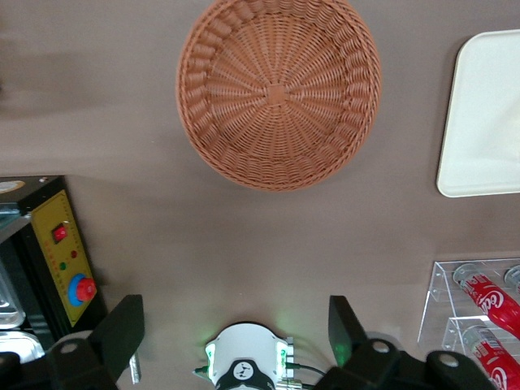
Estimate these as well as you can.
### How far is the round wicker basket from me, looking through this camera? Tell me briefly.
Roughly 19.3 inches.

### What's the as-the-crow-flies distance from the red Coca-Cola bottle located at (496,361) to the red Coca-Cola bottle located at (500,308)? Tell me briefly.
That's roughly 3.8 inches.

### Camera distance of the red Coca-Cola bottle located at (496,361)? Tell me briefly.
The camera is 21.2 inches from the red Coca-Cola bottle located at (496,361).

